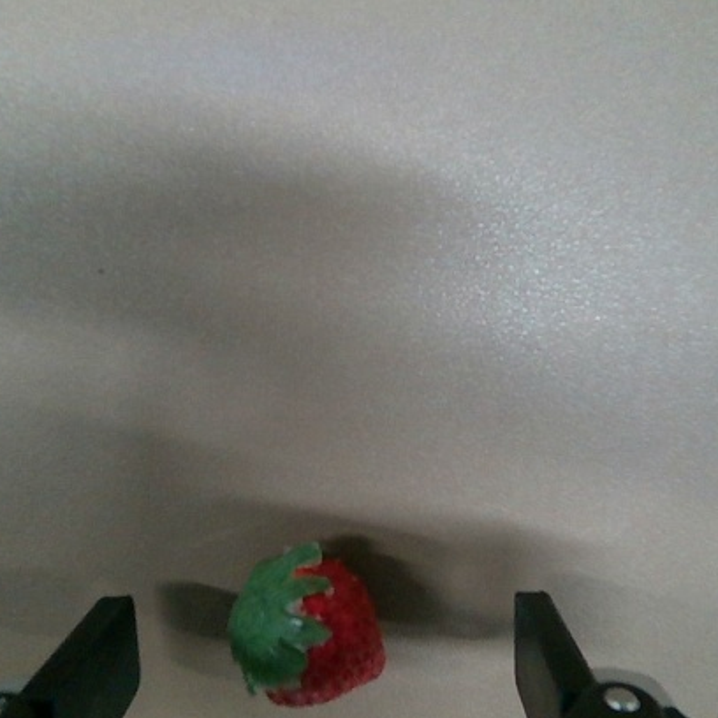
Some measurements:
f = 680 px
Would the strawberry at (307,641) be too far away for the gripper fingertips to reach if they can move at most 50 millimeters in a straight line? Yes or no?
No.

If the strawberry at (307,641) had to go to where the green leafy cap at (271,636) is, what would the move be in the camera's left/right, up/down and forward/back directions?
Left 7 millimeters / up 1 millimeter / forward 0 millimeters.

